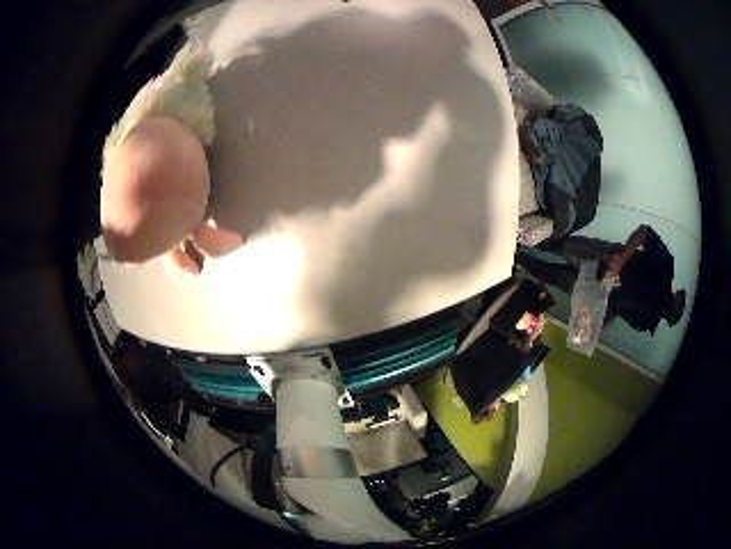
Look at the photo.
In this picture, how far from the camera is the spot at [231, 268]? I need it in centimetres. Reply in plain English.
From the viewpoint of this photo, the spot at [231, 268] is 11.5 centimetres away.
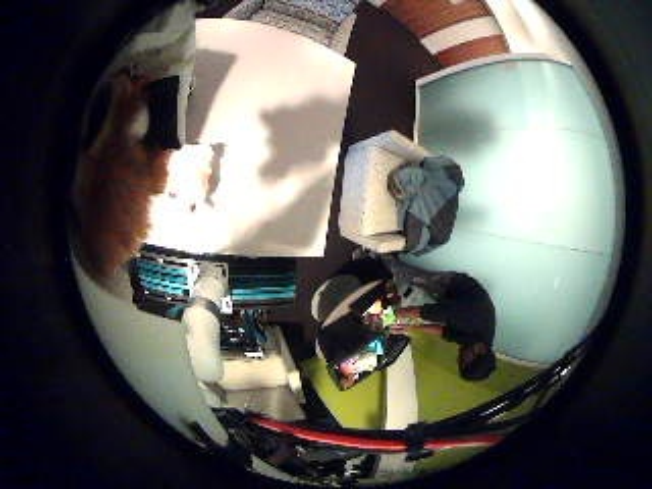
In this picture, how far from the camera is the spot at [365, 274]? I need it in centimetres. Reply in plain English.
From the viewpoint of this photo, the spot at [365, 274] is 168.6 centimetres away.
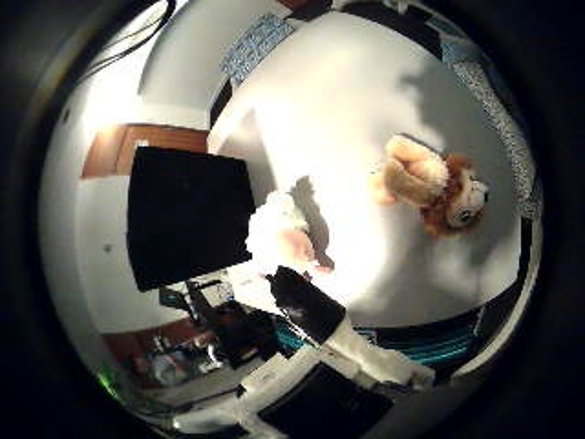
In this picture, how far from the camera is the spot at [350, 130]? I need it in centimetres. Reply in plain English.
From the viewpoint of this photo, the spot at [350, 130] is 18.6 centimetres away.
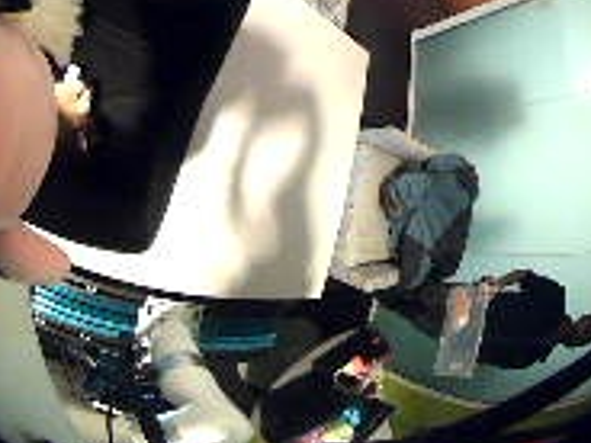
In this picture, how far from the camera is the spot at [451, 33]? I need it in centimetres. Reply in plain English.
From the viewpoint of this photo, the spot at [451, 33] is 175.6 centimetres away.
